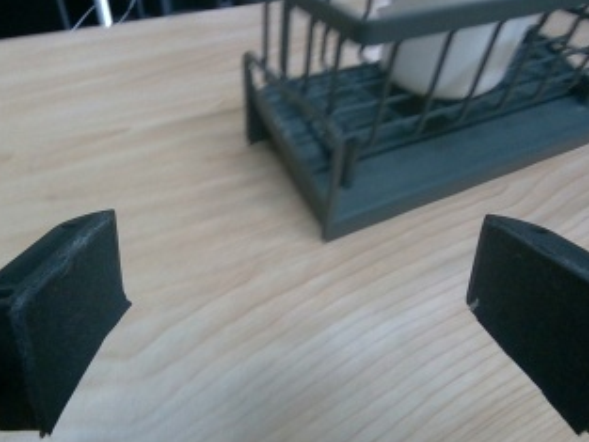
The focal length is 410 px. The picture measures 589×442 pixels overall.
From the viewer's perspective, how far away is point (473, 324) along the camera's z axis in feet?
0.586

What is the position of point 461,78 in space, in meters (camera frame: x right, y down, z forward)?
(0.082, -0.070, 0.207)

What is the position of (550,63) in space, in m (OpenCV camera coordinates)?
(0.172, -0.107, 0.290)

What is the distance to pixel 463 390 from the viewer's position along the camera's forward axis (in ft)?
0.519

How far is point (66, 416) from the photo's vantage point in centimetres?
13.7

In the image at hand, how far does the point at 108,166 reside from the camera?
9.24 inches

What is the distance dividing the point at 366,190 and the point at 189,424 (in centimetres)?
13.2

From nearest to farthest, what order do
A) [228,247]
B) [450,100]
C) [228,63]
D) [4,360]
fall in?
[4,360]
[228,247]
[450,100]
[228,63]

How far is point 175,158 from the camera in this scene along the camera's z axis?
24.5 cm

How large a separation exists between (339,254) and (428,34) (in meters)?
0.101

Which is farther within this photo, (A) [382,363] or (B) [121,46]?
(B) [121,46]

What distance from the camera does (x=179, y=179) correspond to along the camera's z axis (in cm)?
23.1

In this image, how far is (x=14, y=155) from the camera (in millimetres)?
237

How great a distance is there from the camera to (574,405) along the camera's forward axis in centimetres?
7.4

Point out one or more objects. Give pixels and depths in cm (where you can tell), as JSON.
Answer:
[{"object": "wire basket", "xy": [461, 164]}, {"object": "white cup", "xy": [452, 49], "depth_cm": 19.4}]

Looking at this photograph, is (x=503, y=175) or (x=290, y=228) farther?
(x=503, y=175)

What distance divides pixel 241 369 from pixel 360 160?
122mm
